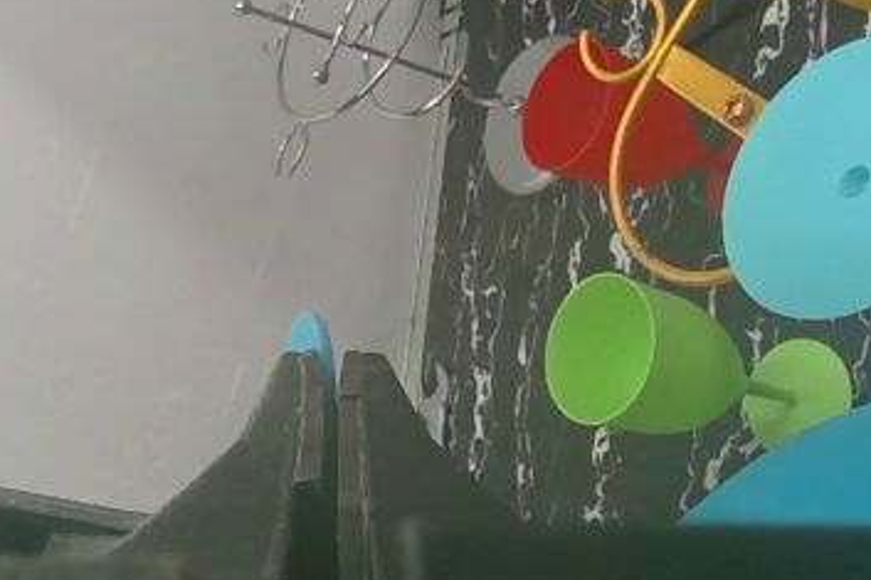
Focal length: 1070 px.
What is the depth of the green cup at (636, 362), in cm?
57.3
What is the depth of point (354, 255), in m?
1.120
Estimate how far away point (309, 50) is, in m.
1.130
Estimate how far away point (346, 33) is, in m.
1.159
